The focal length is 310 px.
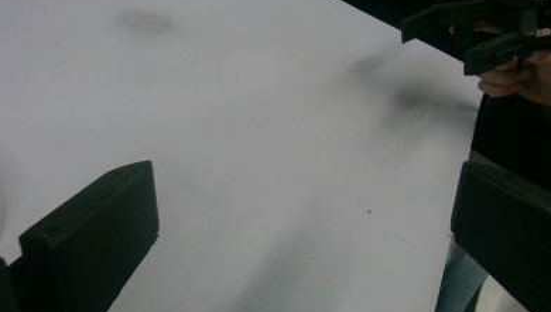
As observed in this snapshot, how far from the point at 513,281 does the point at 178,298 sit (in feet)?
0.450

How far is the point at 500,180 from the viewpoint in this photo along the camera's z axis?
0.245 feet

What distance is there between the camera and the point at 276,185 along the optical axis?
219 millimetres

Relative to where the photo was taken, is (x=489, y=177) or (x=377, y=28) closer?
(x=489, y=177)

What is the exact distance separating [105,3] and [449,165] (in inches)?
15.29

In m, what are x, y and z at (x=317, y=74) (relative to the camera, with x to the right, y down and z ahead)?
(0.047, -0.093, 0.346)

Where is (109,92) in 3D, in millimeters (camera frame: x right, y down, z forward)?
(-126, -49, 232)

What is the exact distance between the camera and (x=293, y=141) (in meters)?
0.256

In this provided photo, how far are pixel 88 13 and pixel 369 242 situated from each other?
32.6cm

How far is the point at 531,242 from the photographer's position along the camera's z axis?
0.066 m

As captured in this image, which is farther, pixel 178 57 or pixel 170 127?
pixel 178 57

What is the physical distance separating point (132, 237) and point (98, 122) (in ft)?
0.542

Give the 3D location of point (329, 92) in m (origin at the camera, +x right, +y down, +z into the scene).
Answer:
(0.058, -0.068, 0.328)

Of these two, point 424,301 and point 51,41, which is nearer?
point 424,301

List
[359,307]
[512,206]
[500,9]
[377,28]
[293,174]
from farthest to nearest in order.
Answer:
1. [377,28]
2. [500,9]
3. [293,174]
4. [359,307]
5. [512,206]

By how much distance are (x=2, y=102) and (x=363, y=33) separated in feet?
1.485

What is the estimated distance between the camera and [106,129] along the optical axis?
20.7cm

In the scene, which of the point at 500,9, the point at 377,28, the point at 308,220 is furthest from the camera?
the point at 377,28

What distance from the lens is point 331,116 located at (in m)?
0.299

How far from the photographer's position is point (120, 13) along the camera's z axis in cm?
31.0

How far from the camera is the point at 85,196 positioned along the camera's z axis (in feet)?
0.224

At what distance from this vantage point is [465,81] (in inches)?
18.49

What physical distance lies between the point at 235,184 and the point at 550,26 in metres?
0.281
